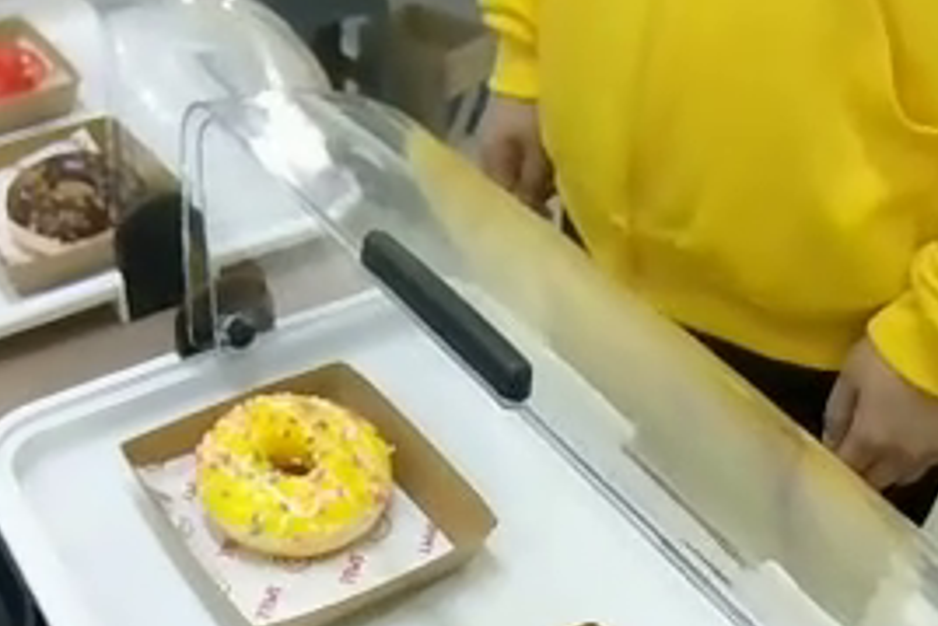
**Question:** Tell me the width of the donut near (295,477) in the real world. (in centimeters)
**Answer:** 9.1 centimetres.

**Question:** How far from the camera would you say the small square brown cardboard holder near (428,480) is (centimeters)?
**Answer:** 60.6 centimetres.

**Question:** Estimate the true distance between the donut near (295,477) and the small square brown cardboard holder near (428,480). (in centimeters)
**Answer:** 6.4 centimetres.

